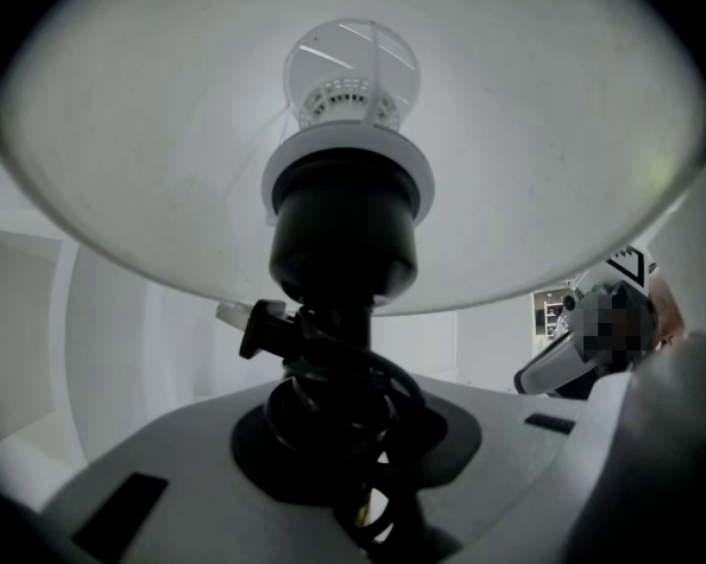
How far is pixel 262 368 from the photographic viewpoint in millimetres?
266

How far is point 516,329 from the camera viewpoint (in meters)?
0.393

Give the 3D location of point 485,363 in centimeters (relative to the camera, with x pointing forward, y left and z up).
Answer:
(44.8, -40.9, -25.2)

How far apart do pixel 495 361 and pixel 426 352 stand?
0.227m

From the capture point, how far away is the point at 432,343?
0.480m

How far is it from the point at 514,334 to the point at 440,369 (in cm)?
24.2

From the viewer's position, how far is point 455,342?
543 millimetres

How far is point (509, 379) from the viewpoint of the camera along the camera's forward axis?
0.375 m

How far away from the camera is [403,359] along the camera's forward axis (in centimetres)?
41.7

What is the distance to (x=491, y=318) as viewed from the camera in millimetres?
462

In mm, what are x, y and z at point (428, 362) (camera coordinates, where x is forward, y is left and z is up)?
(460, -215, -230)

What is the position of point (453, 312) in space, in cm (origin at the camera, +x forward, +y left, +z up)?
(56.0, -34.4, -10.5)

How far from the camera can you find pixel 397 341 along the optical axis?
41.8 centimetres

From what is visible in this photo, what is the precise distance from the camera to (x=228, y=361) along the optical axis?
0.794ft
